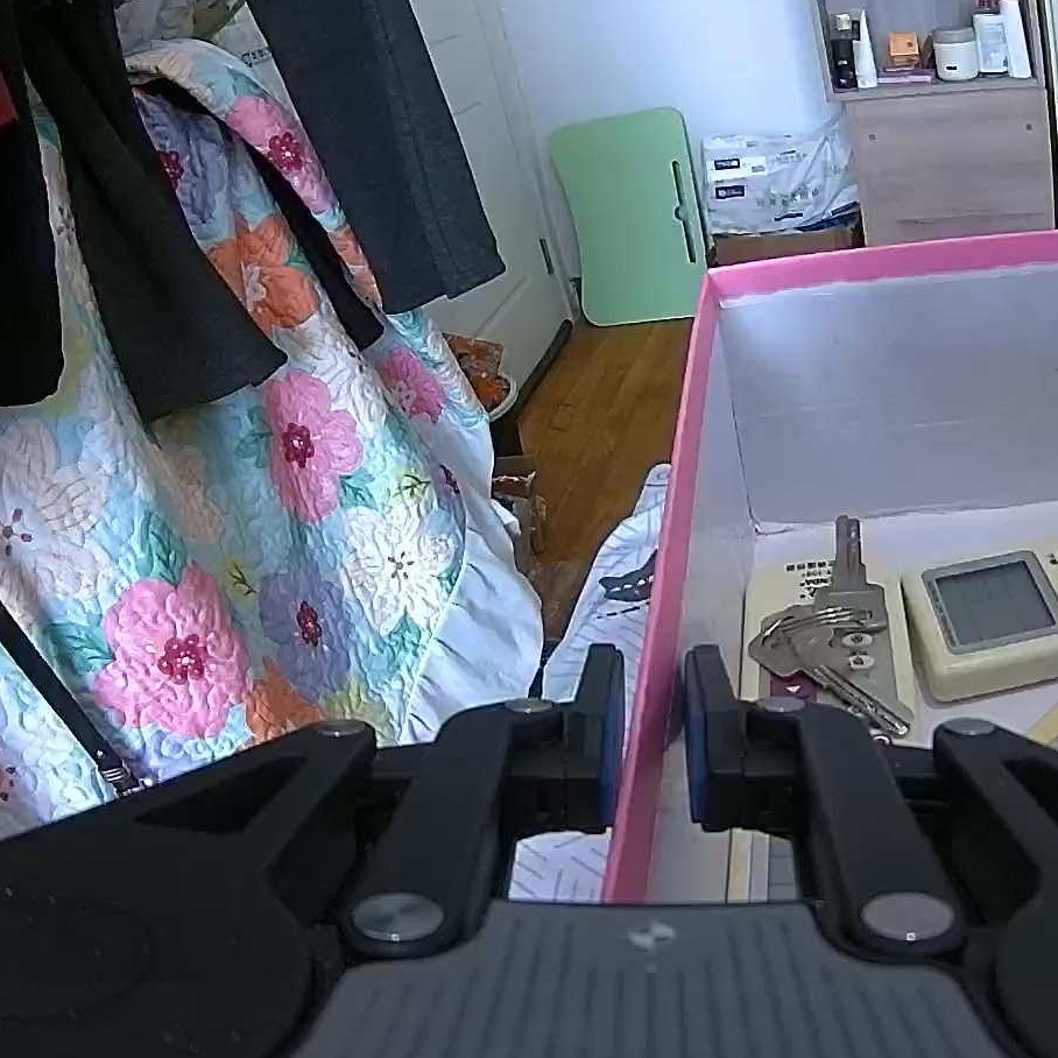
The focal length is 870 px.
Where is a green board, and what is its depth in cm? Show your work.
Pixel: (632, 181)
Edges: (614, 117), (655, 319)
Span in the image = sqrt((655 - 614)**2 + (319 - 117)**2) = 206 px
True span ~ 57.6 cm
Distance = focal length * true span / span in the image = 870 * 57.6 / 206 = 243.3 cm
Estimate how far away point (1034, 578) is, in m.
0.26
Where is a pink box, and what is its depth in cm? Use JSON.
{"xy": [1039, 365], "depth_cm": 28.3}
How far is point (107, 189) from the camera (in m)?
0.68
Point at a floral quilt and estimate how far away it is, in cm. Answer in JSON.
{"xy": [256, 565], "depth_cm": 83.7}
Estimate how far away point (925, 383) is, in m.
0.29
